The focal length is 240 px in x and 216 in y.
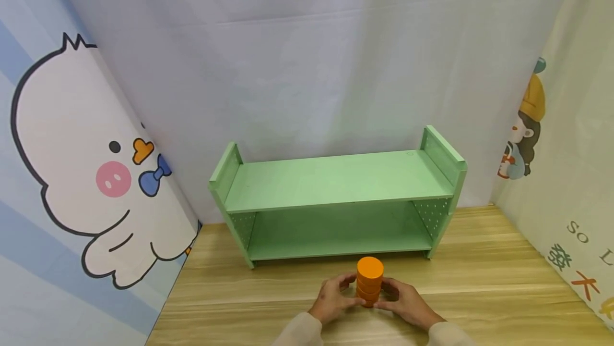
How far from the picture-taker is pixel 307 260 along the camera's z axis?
0.71 meters

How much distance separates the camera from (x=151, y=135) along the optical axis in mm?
650

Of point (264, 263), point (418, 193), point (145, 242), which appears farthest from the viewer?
point (264, 263)

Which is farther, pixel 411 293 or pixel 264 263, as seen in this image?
pixel 264 263

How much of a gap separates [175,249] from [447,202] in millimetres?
747

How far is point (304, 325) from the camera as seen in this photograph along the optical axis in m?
0.44

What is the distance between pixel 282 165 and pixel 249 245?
0.883 feet

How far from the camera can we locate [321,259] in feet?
2.35

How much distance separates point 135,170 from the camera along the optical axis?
59.1cm

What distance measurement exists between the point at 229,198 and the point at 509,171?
80.3cm

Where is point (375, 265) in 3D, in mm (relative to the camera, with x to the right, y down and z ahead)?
(130, 206, 498)

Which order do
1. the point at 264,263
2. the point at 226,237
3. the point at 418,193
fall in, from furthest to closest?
the point at 226,237
the point at 264,263
the point at 418,193

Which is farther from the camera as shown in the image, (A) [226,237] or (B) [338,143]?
(A) [226,237]

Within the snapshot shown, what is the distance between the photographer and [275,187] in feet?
1.90

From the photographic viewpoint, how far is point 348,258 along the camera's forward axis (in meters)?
0.72

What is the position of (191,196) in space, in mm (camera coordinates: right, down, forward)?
(-394, 84, 804)

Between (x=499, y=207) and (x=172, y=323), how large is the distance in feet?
3.29

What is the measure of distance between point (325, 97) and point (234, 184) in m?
0.33

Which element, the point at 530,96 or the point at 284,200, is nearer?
the point at 284,200

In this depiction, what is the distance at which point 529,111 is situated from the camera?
0.63 metres

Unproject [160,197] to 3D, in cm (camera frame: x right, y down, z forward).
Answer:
(-41.1, 7.0, 66.7)

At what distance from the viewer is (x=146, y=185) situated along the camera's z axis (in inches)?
24.43

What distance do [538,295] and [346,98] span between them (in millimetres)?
676
